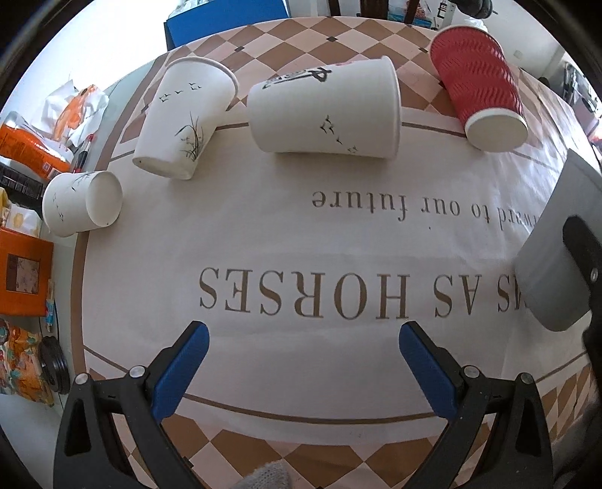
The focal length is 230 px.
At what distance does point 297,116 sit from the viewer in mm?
114

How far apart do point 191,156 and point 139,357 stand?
6.74 inches

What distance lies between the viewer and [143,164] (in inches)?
5.36

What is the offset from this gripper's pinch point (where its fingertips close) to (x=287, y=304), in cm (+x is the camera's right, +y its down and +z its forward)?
(-0.9, -0.4, 1.4)

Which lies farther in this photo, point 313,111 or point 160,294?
point 160,294

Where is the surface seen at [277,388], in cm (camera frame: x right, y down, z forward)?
(-1.7, 8.8, 13.5)

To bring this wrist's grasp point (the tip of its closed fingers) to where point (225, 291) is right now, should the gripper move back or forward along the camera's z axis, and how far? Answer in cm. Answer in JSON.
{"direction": "forward", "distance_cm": 2.0}

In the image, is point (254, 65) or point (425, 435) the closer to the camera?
point (425, 435)

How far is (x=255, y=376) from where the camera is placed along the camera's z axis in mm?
138

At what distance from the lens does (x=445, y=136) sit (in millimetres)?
152

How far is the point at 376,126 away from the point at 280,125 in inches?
2.16

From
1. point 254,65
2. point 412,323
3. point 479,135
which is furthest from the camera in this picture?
point 254,65

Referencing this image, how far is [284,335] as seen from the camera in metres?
0.141

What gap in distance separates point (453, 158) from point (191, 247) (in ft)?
0.721

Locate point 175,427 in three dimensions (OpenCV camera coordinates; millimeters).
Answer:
(-110, 149, 134)

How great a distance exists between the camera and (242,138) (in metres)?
0.172

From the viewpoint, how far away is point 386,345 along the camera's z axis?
132mm

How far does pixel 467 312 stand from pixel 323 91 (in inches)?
6.59

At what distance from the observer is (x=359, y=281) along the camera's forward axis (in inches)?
5.57

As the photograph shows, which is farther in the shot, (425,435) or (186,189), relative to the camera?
(186,189)

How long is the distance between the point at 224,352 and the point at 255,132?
0.146 m

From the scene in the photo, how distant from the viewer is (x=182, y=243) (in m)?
0.161

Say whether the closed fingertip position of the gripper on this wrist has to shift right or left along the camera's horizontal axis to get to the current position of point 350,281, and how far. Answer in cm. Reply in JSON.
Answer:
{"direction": "right", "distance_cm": 3.0}

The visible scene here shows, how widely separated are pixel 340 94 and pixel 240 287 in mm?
132

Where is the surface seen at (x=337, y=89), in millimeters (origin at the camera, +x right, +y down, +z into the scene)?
(19, -88, 99)

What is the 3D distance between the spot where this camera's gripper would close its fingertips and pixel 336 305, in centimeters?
2.4

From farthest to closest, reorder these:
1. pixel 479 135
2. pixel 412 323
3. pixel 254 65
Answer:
1. pixel 254 65
2. pixel 479 135
3. pixel 412 323
